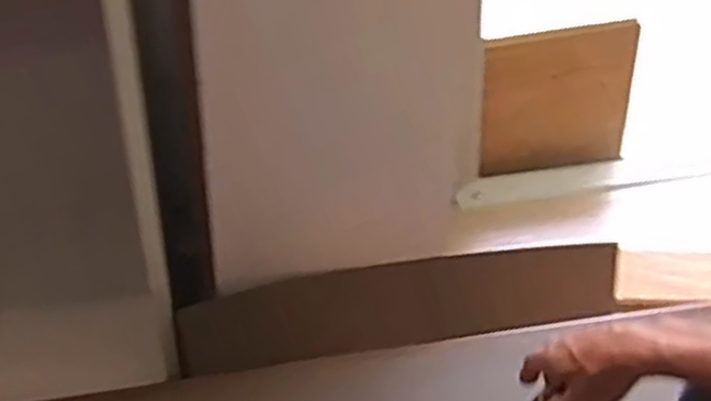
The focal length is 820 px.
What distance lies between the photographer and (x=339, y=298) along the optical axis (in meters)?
1.134

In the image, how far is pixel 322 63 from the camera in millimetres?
965

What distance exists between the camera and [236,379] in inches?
44.91

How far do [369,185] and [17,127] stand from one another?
493mm

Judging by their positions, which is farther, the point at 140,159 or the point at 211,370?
the point at 211,370

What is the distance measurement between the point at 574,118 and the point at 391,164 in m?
0.614

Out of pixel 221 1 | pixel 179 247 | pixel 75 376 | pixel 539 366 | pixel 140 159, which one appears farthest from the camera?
pixel 75 376

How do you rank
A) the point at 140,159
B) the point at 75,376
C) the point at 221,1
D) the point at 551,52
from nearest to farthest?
the point at 221,1 → the point at 140,159 → the point at 75,376 → the point at 551,52

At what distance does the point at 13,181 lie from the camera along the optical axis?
1.145 metres

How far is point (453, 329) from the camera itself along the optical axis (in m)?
1.150

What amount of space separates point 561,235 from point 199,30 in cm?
105.0

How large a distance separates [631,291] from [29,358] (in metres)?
0.948

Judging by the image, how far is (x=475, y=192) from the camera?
1.579 m

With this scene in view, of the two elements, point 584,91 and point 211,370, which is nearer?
point 211,370

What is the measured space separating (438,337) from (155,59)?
1.737ft

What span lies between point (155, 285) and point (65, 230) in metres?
0.206

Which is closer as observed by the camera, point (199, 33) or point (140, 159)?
point (199, 33)

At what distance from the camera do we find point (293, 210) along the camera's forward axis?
107.0 cm

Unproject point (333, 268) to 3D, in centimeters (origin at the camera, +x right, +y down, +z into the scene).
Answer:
(-3.1, 9.3, 112.8)

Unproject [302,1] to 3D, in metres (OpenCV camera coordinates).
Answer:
(-0.058, -0.216, 0.893)

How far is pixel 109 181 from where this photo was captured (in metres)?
1.242

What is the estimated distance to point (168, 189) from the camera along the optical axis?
3.534ft

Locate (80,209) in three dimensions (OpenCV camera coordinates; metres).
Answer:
(-0.408, 0.013, 1.221)
